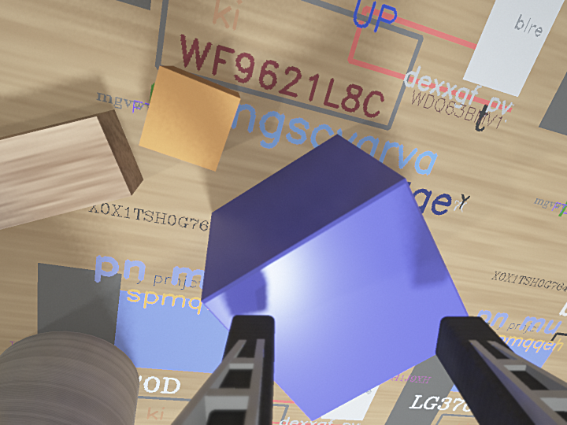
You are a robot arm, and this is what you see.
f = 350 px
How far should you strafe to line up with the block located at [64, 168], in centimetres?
8.5 centimetres to the left
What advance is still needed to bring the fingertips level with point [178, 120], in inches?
1.3 inches
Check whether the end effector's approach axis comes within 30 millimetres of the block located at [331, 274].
yes
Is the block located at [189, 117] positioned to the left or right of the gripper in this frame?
left
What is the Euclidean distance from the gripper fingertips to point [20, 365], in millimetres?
129 millimetres
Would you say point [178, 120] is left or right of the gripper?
left
